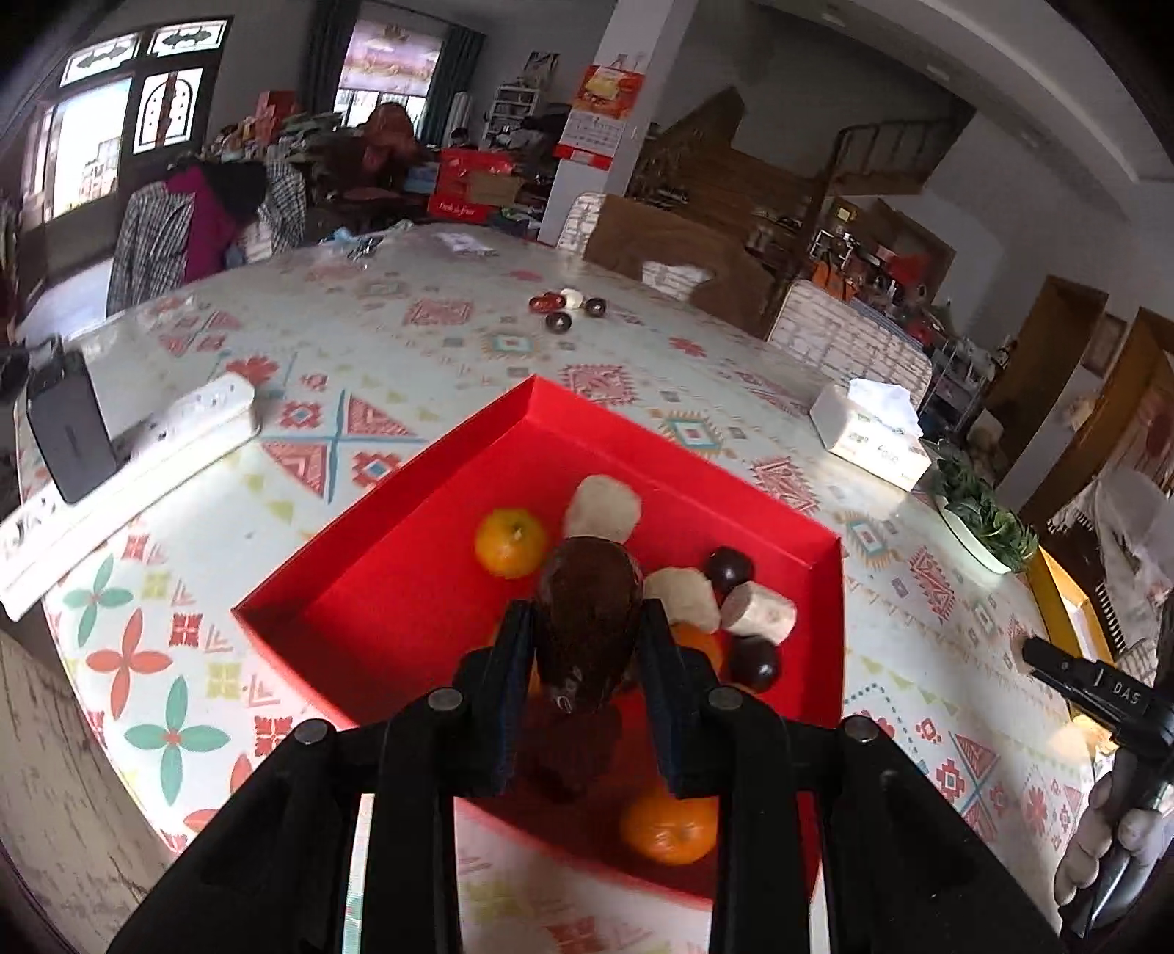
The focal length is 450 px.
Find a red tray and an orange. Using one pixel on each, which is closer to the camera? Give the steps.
Red tray: at (373, 614), depth ≈ 17.5 cm
Orange: at (511, 541), depth ≈ 19.6 cm
Comparison: 17.5 < 19.6
Closer: red tray
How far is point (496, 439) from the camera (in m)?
0.28
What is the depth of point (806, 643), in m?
0.23
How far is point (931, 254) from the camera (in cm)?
309.4
